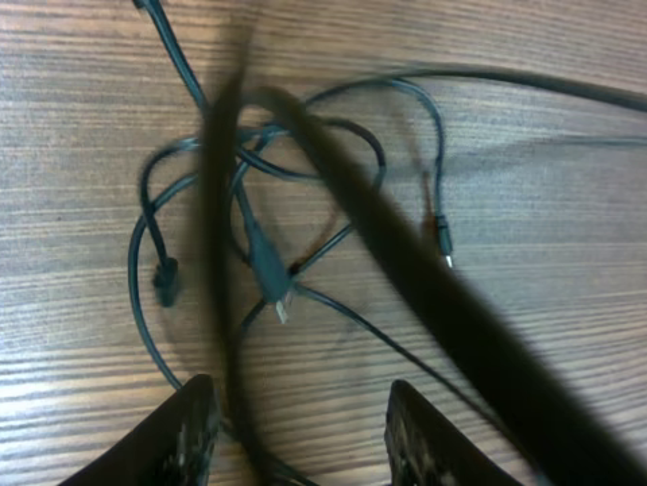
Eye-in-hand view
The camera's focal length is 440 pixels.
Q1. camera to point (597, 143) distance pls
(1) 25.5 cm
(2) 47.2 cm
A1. 1

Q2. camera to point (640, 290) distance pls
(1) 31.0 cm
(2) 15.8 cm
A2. 1

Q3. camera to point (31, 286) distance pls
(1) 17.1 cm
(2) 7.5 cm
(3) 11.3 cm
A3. 1

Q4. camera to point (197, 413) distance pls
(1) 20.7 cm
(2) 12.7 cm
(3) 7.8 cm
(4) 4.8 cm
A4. 3

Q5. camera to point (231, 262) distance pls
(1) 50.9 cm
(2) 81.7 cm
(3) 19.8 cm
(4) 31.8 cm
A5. 3

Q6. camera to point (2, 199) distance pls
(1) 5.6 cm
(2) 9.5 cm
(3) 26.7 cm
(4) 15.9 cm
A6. 4

